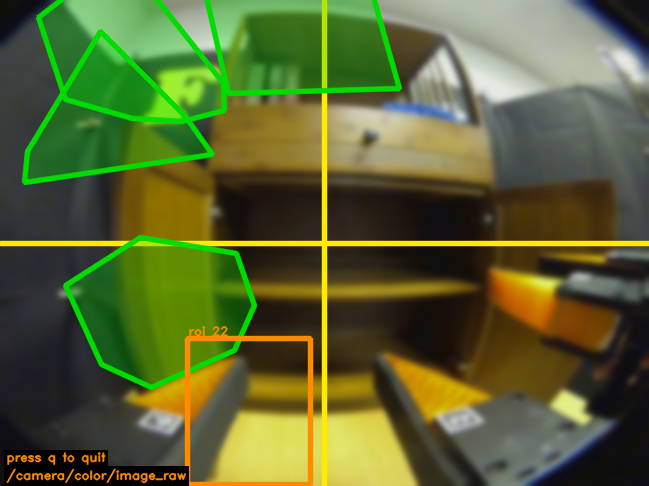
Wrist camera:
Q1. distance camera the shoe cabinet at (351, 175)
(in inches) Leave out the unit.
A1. 17.4

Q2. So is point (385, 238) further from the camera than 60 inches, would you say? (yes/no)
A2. no

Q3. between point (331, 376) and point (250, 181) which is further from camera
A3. point (331, 376)

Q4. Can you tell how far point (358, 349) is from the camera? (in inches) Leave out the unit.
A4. 30.2

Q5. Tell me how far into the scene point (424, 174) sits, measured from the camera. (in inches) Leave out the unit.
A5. 17.5

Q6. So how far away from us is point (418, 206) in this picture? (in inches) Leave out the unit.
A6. 32.7

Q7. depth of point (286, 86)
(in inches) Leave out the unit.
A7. 24.4

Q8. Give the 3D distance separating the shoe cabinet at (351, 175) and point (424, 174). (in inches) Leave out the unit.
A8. 5.5

